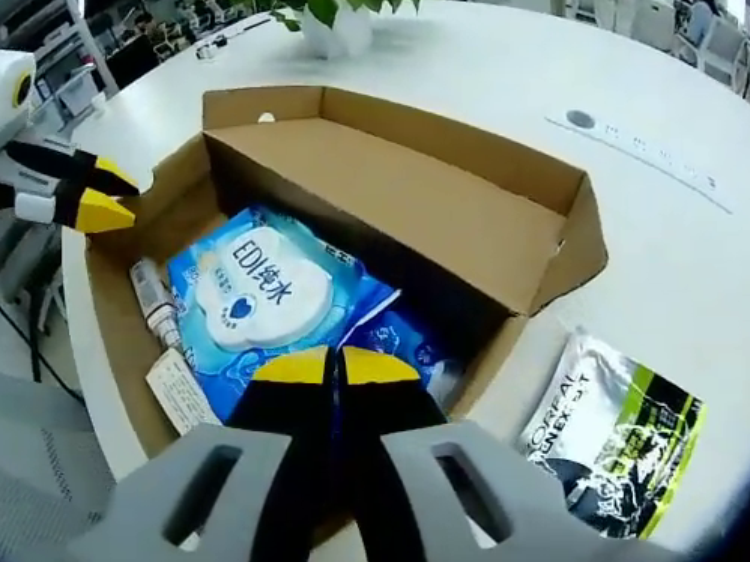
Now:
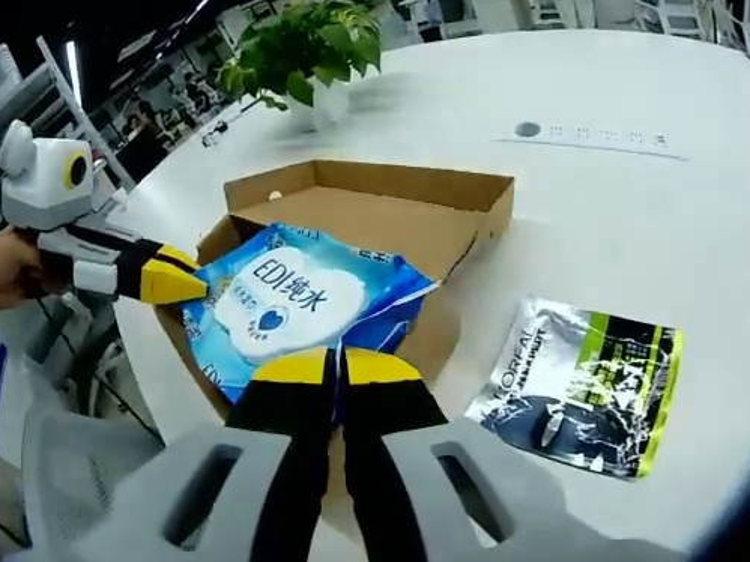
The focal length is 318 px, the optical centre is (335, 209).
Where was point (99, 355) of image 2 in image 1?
[55, 269]
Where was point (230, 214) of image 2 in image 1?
[204, 132]
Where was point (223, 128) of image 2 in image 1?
[221, 42]
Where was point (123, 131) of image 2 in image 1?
[122, 37]
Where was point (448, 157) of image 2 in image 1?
[489, 122]
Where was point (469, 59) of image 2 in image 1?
[513, 28]
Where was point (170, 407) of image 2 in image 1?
[98, 372]
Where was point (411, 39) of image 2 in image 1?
[435, 1]
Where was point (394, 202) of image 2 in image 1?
[424, 160]
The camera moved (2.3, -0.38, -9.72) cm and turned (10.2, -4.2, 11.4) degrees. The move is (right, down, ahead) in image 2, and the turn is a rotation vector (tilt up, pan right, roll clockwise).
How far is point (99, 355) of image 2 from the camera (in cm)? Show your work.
In image 1: (55, 269)
Lens distortion: too large to triangulate
Depth: about 148.1 cm
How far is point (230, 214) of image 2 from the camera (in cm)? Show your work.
In image 1: (204, 132)
Lens distortion: too large to triangulate
Depth: about 38.1 cm
